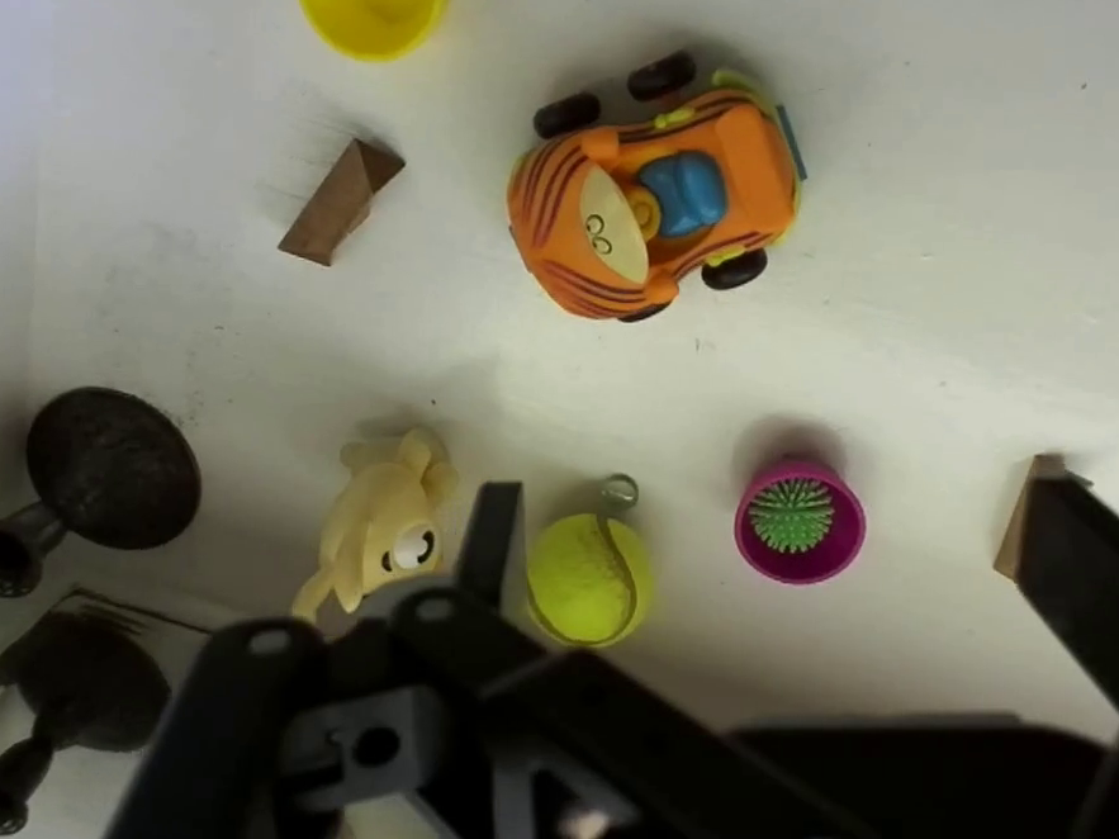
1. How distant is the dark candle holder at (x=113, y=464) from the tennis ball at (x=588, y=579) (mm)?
274
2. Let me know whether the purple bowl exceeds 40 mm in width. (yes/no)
yes
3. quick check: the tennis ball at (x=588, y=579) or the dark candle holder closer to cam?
tennis ball
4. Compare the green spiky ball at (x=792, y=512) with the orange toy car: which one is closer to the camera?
orange toy car
